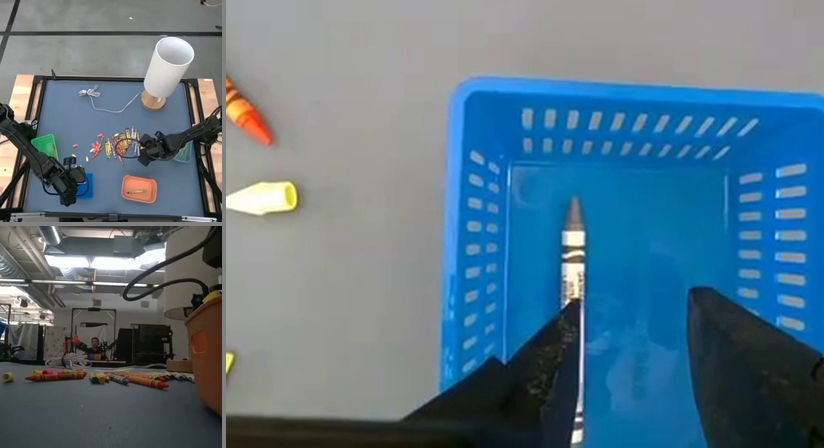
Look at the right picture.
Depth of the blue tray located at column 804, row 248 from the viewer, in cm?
Maybe 16.1 centimetres.
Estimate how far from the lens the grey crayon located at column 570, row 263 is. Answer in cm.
The depth is 20.0 centimetres.
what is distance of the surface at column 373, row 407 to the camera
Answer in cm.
Maybe 20.7 centimetres.
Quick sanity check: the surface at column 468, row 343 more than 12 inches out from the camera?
No.
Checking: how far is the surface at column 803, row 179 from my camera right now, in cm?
Depth: 16.2 centimetres.
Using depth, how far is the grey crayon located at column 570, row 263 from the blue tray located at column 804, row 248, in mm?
I get 80 millimetres.
